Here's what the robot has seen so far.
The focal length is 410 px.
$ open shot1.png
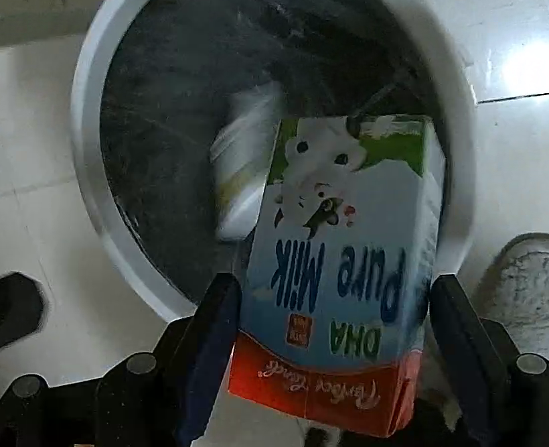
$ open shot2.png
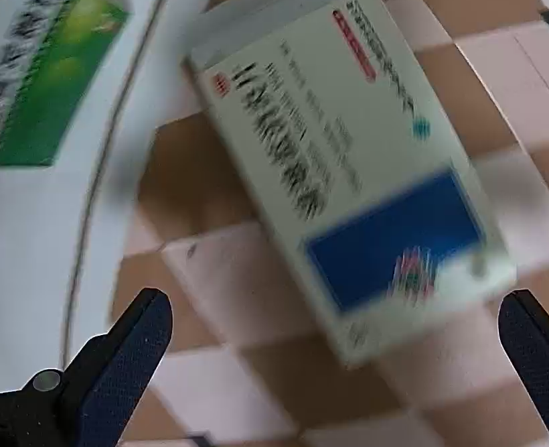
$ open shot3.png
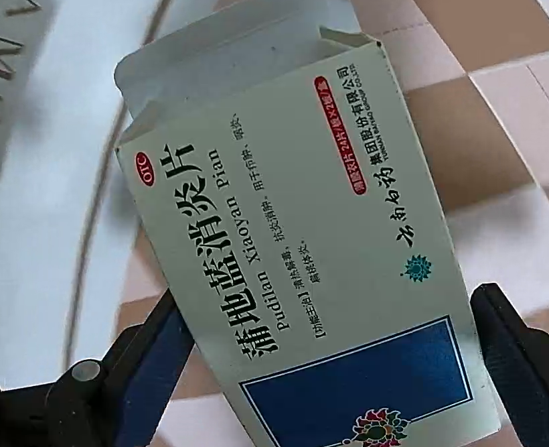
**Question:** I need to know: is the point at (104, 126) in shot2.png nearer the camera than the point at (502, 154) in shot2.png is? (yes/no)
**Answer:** no

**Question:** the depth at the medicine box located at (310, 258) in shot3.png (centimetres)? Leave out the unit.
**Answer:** 10.7

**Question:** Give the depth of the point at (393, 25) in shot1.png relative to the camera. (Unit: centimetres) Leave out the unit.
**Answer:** 16.7

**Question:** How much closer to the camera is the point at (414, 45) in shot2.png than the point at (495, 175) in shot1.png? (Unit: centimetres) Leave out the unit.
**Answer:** 24.5

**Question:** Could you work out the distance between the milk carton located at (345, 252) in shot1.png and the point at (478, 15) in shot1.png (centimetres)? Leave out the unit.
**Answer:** 34.5

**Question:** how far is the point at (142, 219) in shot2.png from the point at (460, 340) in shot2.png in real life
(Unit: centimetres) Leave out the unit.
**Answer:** 14.0

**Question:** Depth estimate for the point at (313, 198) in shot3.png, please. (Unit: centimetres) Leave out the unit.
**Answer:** 10.3

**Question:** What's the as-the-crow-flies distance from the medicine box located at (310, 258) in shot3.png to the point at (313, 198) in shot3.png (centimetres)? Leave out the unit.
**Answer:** 1.6

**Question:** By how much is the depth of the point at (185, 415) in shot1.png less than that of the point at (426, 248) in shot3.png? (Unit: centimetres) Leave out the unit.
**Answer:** 2.4

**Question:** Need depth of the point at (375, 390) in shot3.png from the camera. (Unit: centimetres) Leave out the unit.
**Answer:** 11.2

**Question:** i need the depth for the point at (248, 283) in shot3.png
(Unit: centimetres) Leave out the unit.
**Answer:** 11.0

